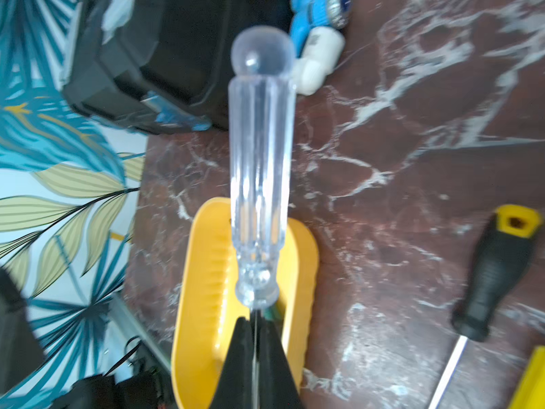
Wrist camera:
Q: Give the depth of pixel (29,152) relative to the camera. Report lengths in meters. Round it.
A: 0.46
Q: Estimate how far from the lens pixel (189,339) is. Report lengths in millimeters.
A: 301
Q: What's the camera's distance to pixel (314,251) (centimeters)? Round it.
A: 23
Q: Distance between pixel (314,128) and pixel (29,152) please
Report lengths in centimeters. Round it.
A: 59
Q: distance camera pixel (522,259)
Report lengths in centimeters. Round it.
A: 15
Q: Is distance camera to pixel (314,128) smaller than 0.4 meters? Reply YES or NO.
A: YES
